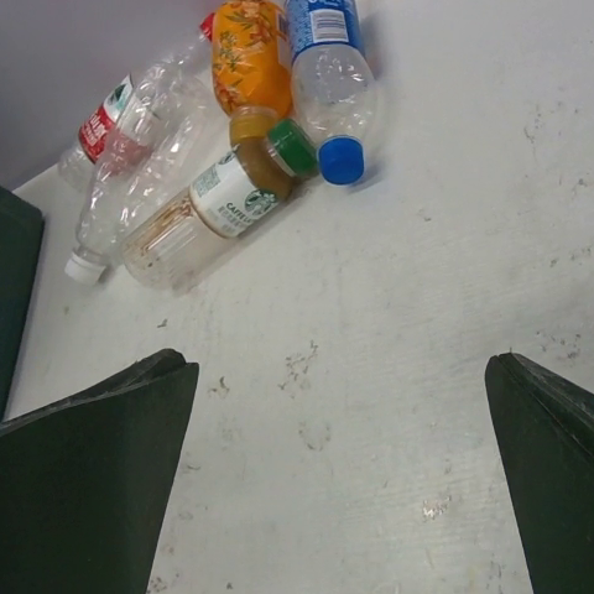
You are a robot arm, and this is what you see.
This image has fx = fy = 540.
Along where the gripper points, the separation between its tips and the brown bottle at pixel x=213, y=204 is 21.9 centimetres.
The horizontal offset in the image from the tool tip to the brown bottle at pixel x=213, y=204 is 9.5 centimetres left.
